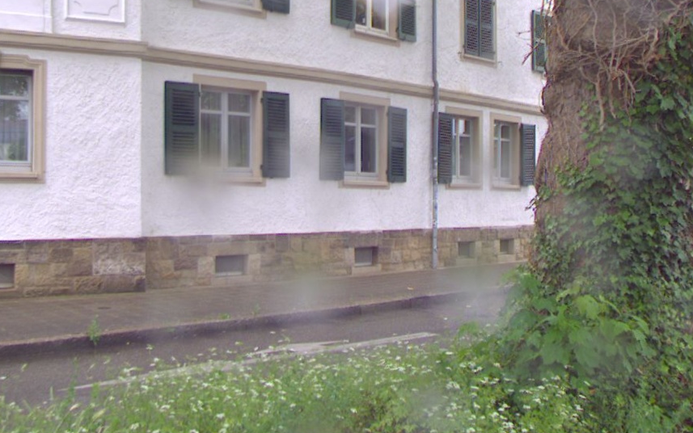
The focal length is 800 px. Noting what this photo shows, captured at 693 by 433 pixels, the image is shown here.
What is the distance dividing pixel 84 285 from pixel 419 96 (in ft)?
28.0

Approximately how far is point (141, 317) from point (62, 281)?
2.57 metres

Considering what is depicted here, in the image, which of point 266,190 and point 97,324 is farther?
point 266,190

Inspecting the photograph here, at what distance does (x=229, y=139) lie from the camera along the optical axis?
14.3 m

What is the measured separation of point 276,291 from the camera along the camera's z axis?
1280cm

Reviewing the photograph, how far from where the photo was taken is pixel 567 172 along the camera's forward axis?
504 centimetres

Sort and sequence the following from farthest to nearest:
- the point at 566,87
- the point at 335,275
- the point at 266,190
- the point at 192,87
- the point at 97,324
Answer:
the point at 335,275, the point at 266,190, the point at 192,87, the point at 97,324, the point at 566,87

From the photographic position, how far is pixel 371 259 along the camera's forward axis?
655 inches

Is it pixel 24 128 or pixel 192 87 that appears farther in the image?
pixel 192 87

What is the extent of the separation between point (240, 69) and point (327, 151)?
8.03ft

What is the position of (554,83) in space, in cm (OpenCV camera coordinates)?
(132, -82, 520)

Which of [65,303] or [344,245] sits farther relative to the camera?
[344,245]

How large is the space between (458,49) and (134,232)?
9273mm

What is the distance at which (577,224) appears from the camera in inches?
195

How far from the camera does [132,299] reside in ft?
38.4

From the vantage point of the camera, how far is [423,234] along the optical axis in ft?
57.7

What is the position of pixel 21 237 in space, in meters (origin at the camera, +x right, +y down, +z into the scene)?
(-4.89, 0.30, 11.75)

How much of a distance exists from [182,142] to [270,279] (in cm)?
293

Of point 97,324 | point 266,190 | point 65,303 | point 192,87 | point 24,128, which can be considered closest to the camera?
point 97,324

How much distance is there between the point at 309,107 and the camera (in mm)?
15130

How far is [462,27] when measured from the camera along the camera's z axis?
61.2ft

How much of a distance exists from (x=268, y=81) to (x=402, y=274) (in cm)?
448

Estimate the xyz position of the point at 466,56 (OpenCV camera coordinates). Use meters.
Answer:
(2.78, -3.57, 18.82)
